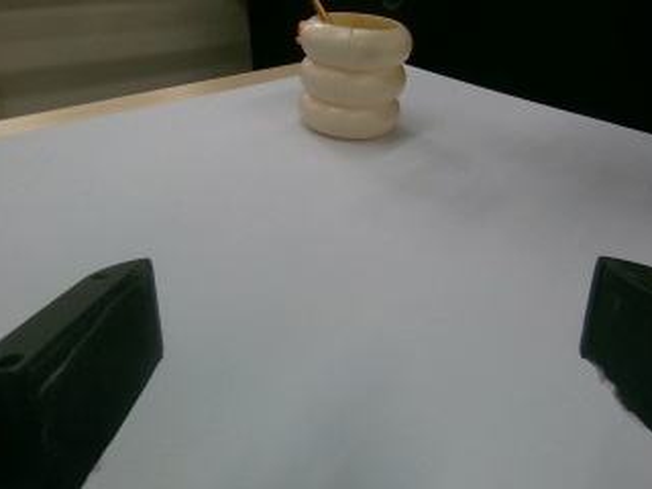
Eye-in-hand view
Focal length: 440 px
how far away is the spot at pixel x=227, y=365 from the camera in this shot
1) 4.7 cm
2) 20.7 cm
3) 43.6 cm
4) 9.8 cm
2
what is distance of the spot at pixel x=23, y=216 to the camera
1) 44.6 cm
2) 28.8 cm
2
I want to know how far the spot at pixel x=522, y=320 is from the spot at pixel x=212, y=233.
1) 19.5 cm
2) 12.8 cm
1
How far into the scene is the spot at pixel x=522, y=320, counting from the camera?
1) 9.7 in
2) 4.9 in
1
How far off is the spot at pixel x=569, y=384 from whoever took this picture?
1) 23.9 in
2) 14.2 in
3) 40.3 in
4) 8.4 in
4
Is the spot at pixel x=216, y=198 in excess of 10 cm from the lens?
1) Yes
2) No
1
